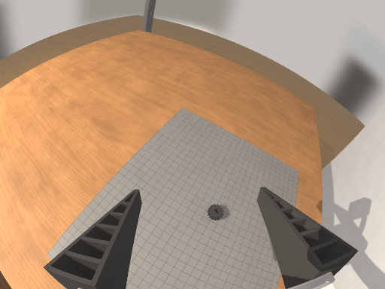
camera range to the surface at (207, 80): 50.6 cm
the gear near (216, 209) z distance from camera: 24.3 cm
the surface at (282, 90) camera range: 61.9 cm
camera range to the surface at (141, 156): 28.3 cm
